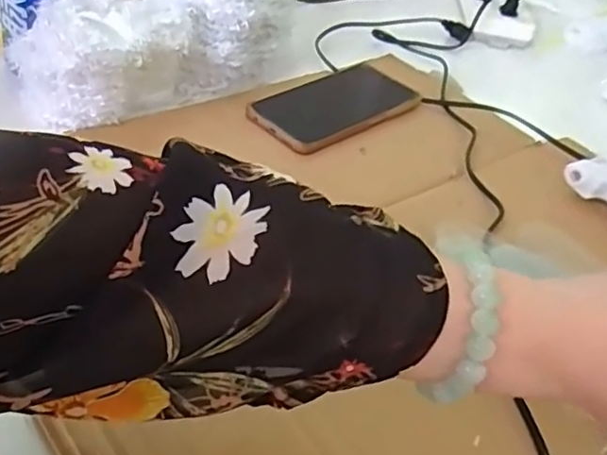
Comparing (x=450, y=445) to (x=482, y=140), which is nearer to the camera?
(x=450, y=445)

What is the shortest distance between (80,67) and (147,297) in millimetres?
339

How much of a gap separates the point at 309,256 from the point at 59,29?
361mm

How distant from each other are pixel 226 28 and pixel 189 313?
1.421ft

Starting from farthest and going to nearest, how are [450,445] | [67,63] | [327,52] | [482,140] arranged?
1. [327,52]
2. [482,140]
3. [67,63]
4. [450,445]

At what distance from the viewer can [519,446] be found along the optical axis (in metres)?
0.367

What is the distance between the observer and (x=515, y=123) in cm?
66.0

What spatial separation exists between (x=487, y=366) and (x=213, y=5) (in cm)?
44.8

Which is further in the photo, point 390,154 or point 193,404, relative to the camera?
point 390,154

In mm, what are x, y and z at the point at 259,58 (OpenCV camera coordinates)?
(-48, -173, 637)

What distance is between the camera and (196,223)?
21.1 centimetres

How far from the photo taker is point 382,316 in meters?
0.240

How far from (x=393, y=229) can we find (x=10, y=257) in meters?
0.158

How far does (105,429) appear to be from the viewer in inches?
11.91

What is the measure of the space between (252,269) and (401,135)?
408 mm

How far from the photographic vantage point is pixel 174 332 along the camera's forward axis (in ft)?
0.693

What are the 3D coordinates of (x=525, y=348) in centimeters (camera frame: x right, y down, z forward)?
(7.8, 4.4, 25.4)

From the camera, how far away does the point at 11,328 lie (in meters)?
0.191

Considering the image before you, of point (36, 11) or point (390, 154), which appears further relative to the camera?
point (390, 154)

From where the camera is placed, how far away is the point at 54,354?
208 mm

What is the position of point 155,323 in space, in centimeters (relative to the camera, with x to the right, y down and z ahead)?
(-5.2, 3.3, 21.4)

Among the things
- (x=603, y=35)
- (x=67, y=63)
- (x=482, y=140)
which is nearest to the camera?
(x=67, y=63)

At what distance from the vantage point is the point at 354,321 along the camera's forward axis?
0.237 m
